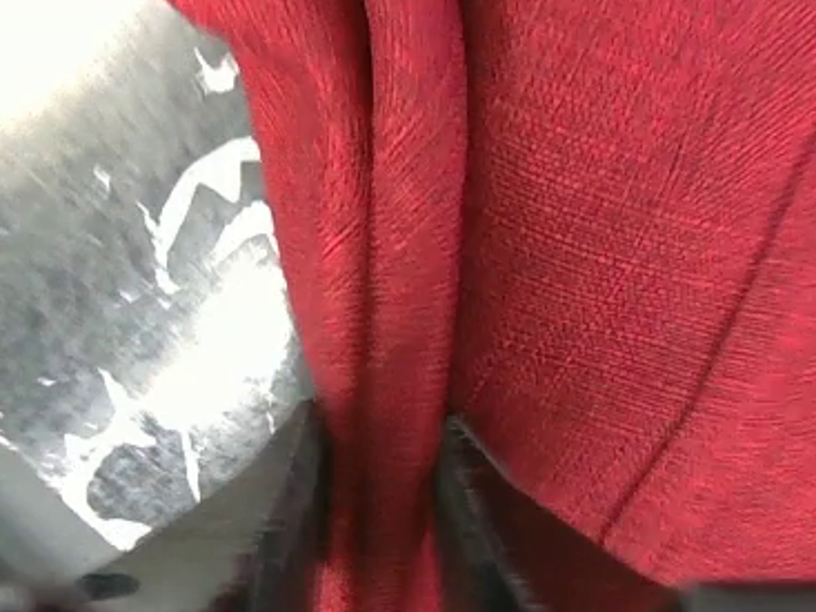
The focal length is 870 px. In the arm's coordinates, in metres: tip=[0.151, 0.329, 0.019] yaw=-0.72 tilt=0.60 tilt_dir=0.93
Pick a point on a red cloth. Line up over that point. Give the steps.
Red cloth: at (670, 96)
Where the gripper would land: (374, 436)
Error right in the picture ≈ 0.044 m
Error up in the picture ≈ 0.056 m
Picture right, in the arm's axes = (cos(yaw), sin(yaw)) = (cos(-0.72), sin(-0.72)) = (0.752, -0.659)
Picture up, in the arm's axes = (-sin(yaw), cos(yaw)) = (0.659, 0.752)
Move = error right × picture right + error up × picture up = 0.044 × (0.752, -0.659) + 0.056 × (0.659, 0.752) = (0.070, 0.013) m
Goal = tip + move = (0.151, 0.329) + (0.070, 0.013) = (0.221, 0.342) m
Distance to move = √(0.070² + 0.013²) = 0.071 m
Lined up already (within 0.02 m)? 0.071 ≥ 0.02, so no
